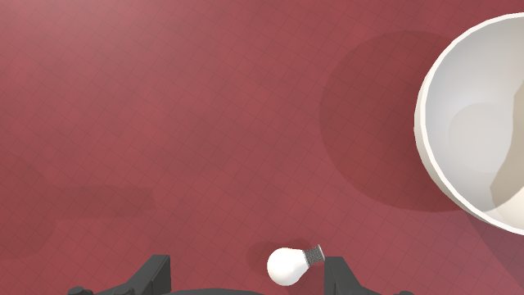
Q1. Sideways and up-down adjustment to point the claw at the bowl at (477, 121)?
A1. Shift 17.7 cm right and 5.6 cm up.

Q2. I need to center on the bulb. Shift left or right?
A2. It's right for the bulb.

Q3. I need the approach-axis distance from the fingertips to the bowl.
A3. Around 14.2 cm to go.

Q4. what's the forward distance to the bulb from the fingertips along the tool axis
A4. 9.9 cm ahead.

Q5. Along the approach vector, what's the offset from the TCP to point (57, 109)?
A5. Approx. 17.2 cm.

